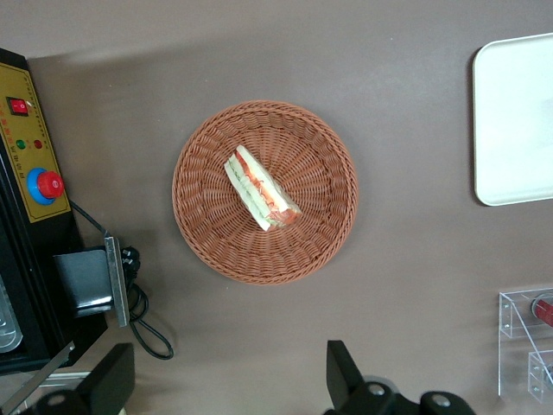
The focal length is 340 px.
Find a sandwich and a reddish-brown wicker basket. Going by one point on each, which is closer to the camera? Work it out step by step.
Sandwich: pixel (260, 192), depth ≈ 47.6 cm
Reddish-brown wicker basket: pixel (207, 217), depth ≈ 57.4 cm
Depths: 47.6 < 57.4
Closer: sandwich
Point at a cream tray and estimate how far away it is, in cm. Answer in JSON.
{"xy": [518, 121], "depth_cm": 55.3}
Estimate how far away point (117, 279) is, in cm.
52.9
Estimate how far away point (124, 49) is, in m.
0.537
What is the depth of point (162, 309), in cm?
62.6
